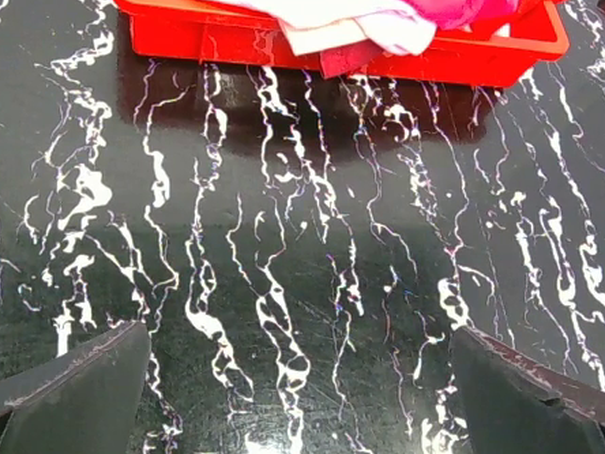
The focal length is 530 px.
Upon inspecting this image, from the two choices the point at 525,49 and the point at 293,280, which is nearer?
the point at 293,280

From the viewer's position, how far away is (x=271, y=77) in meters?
0.525

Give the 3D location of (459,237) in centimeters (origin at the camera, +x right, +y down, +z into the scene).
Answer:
(14.9, 1.1, 50.1)

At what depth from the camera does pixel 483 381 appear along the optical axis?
0.407 ft

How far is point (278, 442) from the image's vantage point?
37.5cm

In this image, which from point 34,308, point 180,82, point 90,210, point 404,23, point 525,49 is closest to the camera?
point 34,308

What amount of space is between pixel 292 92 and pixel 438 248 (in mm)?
204

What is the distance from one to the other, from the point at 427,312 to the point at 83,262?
282 mm

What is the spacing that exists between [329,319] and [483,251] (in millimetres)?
174

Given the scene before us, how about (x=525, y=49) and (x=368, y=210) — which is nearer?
(x=368, y=210)

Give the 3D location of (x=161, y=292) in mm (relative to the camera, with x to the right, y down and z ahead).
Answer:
(-107, 50, 402)

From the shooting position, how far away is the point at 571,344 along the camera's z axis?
0.482 m

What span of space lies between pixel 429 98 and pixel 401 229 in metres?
0.167

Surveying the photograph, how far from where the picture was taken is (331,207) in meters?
0.477

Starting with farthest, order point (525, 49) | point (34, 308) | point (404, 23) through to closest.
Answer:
point (525, 49) > point (404, 23) > point (34, 308)

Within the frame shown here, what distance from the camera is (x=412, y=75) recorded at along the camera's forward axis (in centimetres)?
56.6

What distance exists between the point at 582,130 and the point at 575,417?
618mm

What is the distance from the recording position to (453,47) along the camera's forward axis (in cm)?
51.7

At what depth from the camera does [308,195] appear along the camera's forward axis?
476mm

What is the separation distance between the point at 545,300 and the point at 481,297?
0.071m

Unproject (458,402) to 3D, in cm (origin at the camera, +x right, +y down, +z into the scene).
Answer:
(12.9, 14.5, 42.6)

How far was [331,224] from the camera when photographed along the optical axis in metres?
0.470

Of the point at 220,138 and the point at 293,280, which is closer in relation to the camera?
the point at 293,280
